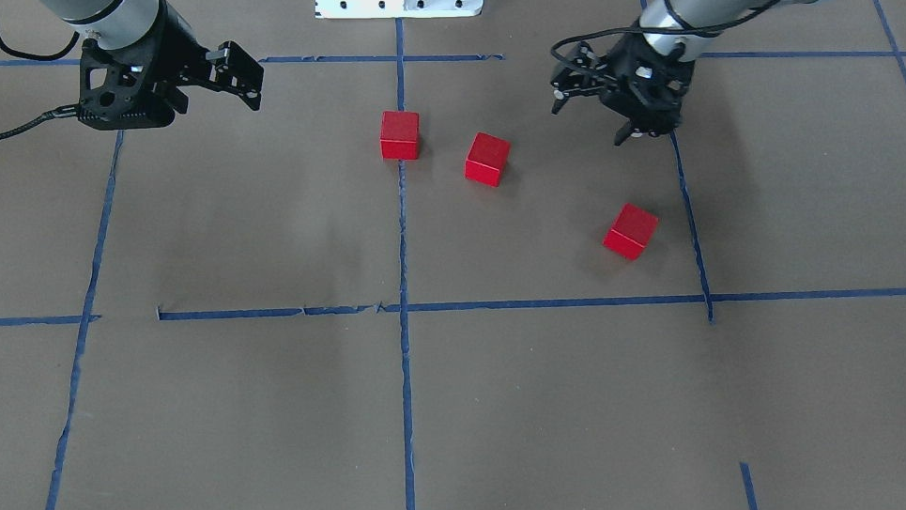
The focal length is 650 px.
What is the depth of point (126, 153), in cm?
91.1
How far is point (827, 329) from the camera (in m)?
0.848
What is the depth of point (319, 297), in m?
0.838
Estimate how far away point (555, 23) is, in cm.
103.7
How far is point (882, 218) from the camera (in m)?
0.920
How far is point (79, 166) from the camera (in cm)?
89.7
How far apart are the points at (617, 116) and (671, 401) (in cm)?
41.8
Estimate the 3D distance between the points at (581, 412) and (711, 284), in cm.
25.5
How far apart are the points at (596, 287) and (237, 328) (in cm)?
46.6
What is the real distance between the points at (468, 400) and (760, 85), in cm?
67.0
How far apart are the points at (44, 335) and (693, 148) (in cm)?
91.3
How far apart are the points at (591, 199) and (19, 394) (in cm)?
76.6
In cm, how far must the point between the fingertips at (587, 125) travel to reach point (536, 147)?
12.3
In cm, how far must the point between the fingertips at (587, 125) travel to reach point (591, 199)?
12.6
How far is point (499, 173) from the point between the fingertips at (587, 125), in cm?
13.6
